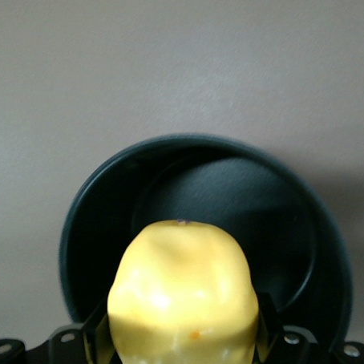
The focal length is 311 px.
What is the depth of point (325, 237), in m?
0.194
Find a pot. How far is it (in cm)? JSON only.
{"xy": [273, 208], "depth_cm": 23.5}
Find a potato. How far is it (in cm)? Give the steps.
Location: (183, 309)
Endpoints: (108, 302), (257, 302)
Apparent size = 257 - 108 = 149 px
Actual size ≈ 6.5 cm
Depth = focal length · actual size / apparent size = 311 · 6.5 / 149 = 13.6 cm
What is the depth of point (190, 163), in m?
0.244
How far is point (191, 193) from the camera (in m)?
0.247
